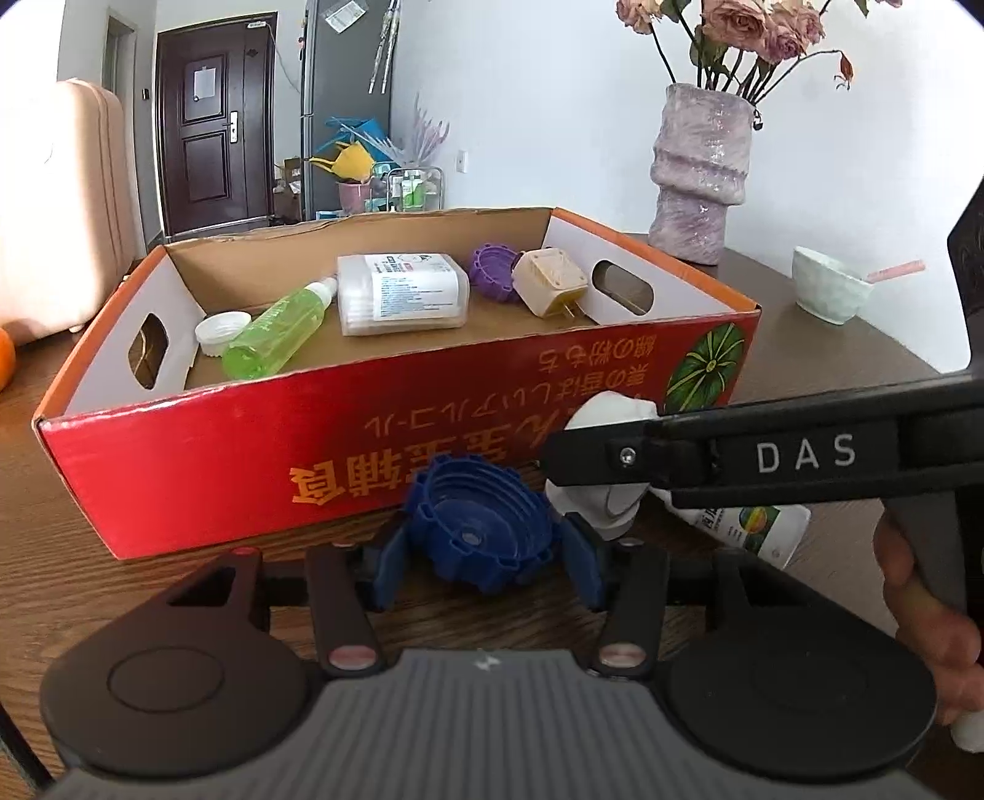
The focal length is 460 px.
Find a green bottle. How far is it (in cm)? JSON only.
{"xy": [277, 332], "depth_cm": 24.1}
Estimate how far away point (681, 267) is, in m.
0.263
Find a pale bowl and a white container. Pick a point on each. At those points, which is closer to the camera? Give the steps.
Pale bowl: pixel (826, 292), depth ~ 42.3 cm
White container: pixel (400, 296), depth ~ 27.8 cm
Depths: 27.8 < 42.3
Answer: white container
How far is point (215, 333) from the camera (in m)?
0.260
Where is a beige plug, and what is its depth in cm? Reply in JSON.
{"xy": [550, 283], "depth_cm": 31.7}
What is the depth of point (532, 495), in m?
0.157
